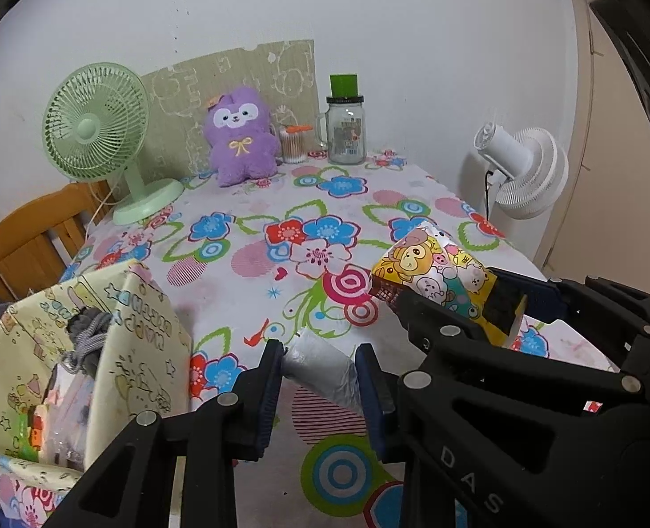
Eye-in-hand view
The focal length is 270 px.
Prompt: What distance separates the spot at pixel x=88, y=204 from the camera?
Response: It's roughly 496 millimeters from the lens.

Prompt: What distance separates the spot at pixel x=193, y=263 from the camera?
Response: It's roughly 311 millimeters from the lens.

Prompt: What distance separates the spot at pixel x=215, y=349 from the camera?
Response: It's roughly 215 millimeters from the lens.

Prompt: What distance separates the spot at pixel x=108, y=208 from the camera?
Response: It's roughly 526 millimeters from the lens.

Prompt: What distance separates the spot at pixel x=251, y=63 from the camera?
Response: It's roughly 471 millimeters from the lens.

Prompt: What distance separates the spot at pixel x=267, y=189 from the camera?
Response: It's roughly 464 millimeters from the lens.

